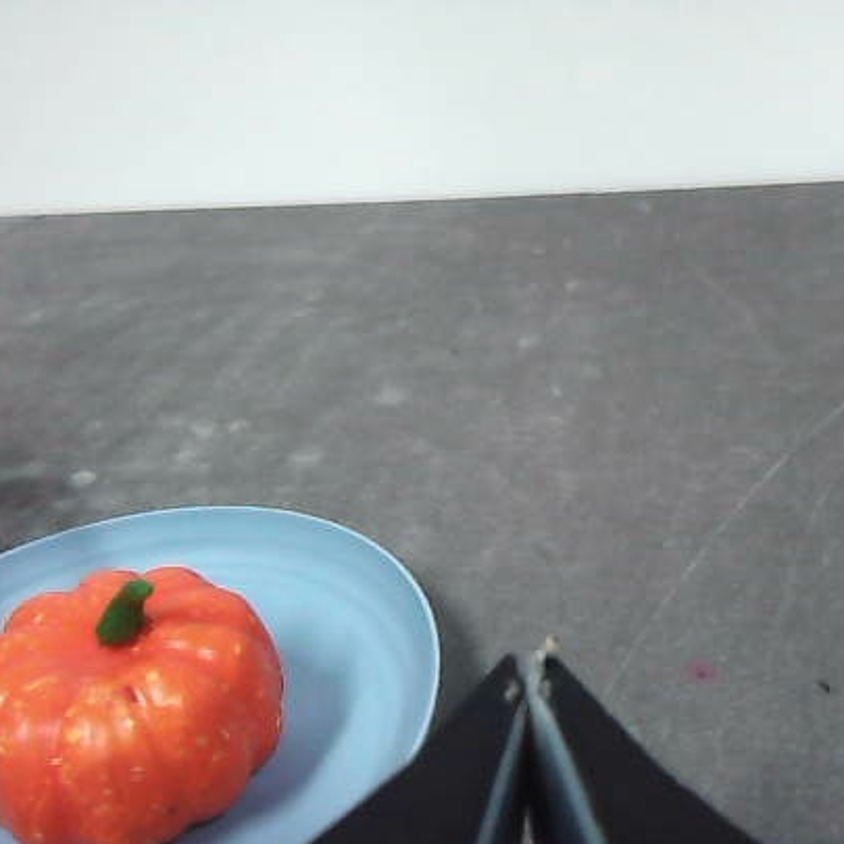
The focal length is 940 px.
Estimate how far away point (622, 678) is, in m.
0.30
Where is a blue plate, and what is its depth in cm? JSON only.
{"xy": [349, 615], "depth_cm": 32.4}
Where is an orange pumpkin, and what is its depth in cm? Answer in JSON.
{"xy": [121, 707], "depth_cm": 22.7}
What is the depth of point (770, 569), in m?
0.34
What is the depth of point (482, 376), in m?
0.49
